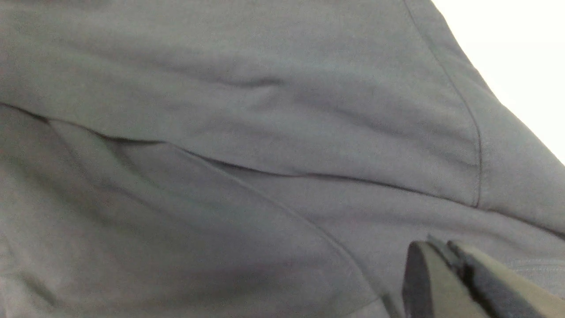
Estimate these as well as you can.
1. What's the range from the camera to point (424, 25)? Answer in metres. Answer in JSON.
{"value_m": 0.290}
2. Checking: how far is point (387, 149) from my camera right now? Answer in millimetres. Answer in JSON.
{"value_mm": 291}
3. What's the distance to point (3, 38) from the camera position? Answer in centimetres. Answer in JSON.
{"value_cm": 29.8}
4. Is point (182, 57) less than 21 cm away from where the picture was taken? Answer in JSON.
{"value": false}
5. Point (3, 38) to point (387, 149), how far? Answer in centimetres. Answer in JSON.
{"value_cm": 29.6}
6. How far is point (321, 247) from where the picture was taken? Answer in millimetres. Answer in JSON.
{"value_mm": 289}
